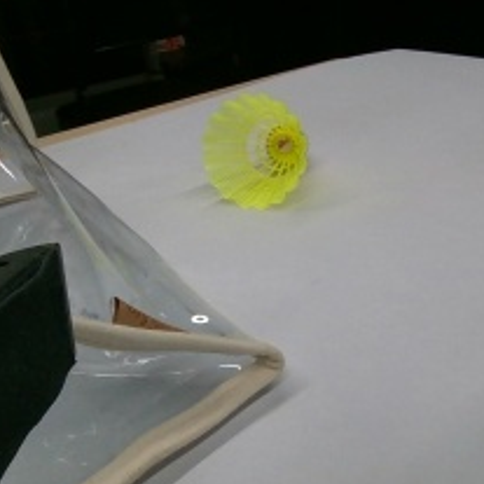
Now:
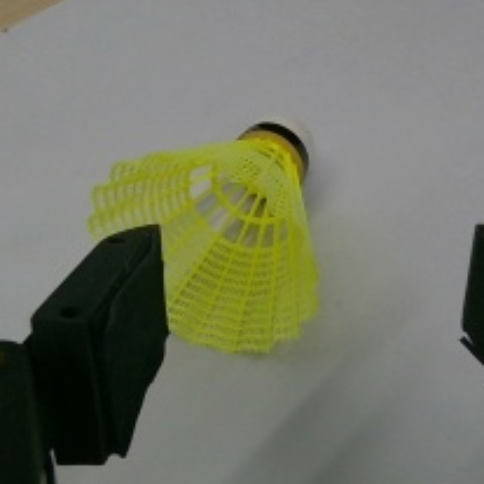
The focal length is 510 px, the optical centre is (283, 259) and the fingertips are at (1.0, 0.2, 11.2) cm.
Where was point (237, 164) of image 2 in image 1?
[266, 112]
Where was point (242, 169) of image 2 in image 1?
[266, 113]
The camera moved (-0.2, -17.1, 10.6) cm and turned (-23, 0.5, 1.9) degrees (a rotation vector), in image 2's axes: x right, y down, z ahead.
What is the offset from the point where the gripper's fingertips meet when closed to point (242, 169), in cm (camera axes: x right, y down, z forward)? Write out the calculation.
Match in image 1: (266, 113)
Lens distortion: small
Corrected for the turn = (266, 113) rotated by (23, -0.5, -1.9) degrees = (247, -153)
Shift in y = -153 - 169 = -322 px
Pixels from centre = -153 - 259 = -412 px
Depth = (focal length * move down - pixels from centre * move ahead) / shift = (510 * (-17.1) - (-412) * 10.6) / (-322) = (-8721 - (-4367.2)) / (-322) = -4353.8 / (-322) = 13.5 cm
Right of the camera = (x - centre x) * depth / focal length = (242 - 283) * 13.5 / 510 = -1.1 cm
Down from the camera = (y - centre y) * depth / focal length = (169 - 259) * 13.5 / 510 = -2.4 cm
Offset = (right, down, depth) - fingertips = (-1.1, -2.4, 13.5) - (1.0, 0.2, 11.2) = (-2.1, -2.6, 2.3) cm
Between the fingers? no
